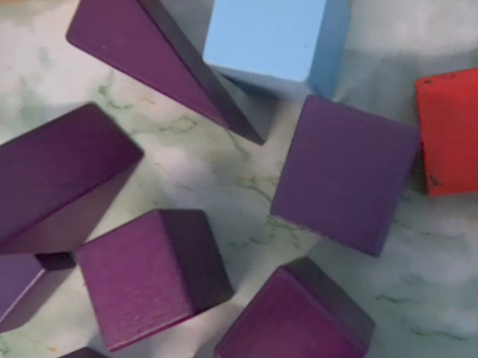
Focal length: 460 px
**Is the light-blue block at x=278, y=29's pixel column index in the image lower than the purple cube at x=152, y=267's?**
no

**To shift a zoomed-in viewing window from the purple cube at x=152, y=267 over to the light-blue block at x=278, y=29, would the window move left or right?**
right

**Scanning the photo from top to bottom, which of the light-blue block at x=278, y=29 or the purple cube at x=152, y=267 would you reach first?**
the light-blue block

